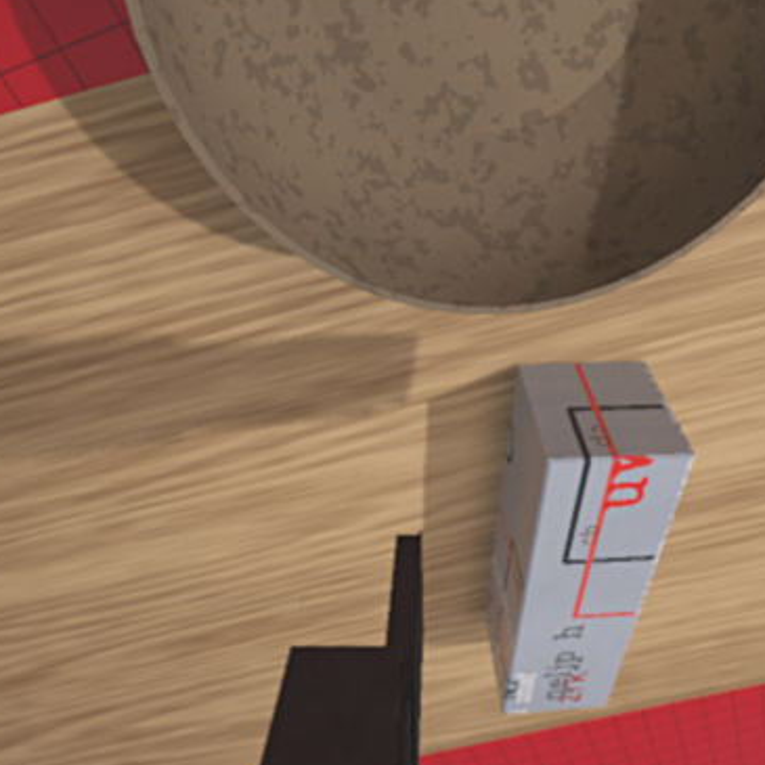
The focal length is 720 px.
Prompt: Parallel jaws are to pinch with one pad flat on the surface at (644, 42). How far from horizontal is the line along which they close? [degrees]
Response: 52

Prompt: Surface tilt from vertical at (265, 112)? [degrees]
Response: 31

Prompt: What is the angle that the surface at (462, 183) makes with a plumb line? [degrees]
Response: 43

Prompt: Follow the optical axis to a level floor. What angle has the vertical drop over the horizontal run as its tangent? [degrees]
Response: 53

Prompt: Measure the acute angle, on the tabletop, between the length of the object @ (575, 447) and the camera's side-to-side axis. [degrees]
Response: 89

